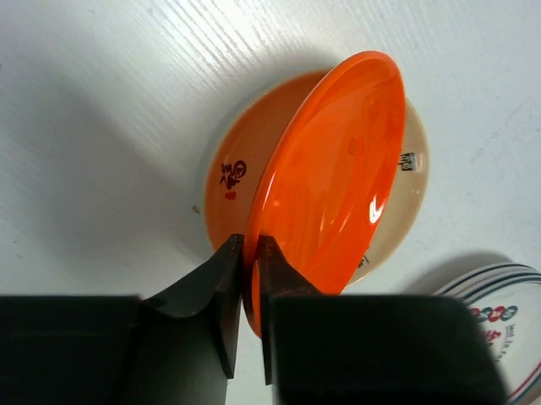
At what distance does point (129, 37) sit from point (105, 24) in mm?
11

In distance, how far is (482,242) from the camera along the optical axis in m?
0.29

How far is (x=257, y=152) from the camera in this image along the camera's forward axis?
0.19 m

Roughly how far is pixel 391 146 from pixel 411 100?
1.55 inches

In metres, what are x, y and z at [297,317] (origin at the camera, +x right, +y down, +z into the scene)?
(0.003, 0.012, 0.034)

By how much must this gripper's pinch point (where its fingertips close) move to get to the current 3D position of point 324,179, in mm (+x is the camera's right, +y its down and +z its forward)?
(40, -32, 41)

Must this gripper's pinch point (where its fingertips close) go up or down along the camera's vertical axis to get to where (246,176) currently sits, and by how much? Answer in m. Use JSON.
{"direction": "up", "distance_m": 0.033}

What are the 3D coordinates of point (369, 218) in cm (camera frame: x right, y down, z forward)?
(6.7, 0.8, 21.1)

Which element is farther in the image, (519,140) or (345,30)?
(519,140)

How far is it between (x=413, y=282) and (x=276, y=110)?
19.8 cm

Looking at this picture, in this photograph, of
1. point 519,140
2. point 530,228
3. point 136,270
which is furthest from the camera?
point 530,228

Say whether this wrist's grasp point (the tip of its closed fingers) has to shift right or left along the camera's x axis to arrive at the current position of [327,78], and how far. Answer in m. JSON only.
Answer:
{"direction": "right", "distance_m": 0.033}

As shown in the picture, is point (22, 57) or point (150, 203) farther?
point (150, 203)

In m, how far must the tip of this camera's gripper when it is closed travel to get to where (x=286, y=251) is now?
0.04

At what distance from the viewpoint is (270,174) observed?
0.427ft

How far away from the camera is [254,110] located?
0.18 meters

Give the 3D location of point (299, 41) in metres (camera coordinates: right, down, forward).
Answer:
(0.019, -0.089, 0.180)

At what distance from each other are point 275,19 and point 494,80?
0.536 ft

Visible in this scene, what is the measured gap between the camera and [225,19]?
0.17m

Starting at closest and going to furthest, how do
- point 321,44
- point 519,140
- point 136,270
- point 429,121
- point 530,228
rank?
point 321,44 < point 136,270 < point 429,121 < point 519,140 < point 530,228

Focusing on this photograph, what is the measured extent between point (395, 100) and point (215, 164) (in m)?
0.11

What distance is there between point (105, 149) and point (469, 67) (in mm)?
232

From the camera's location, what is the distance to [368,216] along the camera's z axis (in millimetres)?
210

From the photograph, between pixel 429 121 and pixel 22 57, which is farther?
pixel 429 121

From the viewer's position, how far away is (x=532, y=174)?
0.28 m

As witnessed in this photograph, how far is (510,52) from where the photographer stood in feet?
0.73

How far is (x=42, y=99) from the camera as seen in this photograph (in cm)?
15.6
